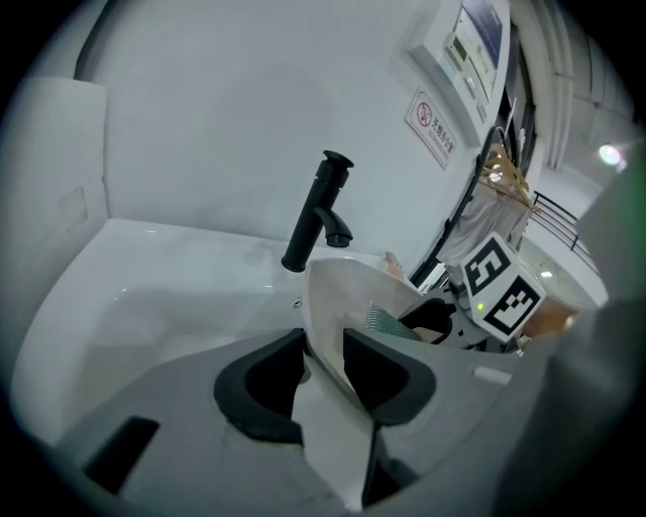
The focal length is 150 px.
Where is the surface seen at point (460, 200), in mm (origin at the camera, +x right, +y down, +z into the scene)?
(578, -233, 491)

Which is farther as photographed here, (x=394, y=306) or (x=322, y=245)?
(x=322, y=245)

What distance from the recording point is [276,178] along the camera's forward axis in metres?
0.253

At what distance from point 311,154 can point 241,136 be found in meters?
0.125

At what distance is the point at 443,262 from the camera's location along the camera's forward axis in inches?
32.21

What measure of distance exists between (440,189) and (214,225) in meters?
0.663

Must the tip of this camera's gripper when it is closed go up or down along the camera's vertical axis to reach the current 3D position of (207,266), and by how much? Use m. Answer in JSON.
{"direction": "up", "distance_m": 0.039}

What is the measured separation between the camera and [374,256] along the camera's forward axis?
0.449 m

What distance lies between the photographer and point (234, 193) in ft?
0.785

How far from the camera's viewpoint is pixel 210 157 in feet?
0.624

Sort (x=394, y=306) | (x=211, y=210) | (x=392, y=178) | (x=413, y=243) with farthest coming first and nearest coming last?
(x=413, y=243) > (x=392, y=178) > (x=394, y=306) > (x=211, y=210)

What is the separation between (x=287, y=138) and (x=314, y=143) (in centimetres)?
5.1

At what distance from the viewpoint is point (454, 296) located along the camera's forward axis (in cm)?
15.8

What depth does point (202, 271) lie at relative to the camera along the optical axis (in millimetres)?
180

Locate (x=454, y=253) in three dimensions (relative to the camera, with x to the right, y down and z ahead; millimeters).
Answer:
(814, -12, 774)

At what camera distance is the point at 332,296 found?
230mm

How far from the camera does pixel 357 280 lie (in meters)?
0.273

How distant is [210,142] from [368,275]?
36.4 centimetres

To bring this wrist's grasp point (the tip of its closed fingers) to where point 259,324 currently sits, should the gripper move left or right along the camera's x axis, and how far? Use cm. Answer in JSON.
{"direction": "left", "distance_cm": 8.9}

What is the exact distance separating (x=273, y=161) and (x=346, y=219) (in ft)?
0.680

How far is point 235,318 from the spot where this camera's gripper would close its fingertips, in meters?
0.132

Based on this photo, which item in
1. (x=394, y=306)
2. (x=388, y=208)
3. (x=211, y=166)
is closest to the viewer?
(x=211, y=166)

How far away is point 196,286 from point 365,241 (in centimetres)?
39.5

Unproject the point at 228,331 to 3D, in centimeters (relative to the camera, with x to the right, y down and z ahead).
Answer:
(-11.1, 8.9, 15.2)

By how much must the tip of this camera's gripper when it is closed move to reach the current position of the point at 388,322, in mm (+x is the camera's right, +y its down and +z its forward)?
(88, 46, 96)

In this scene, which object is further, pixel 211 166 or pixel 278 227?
pixel 278 227
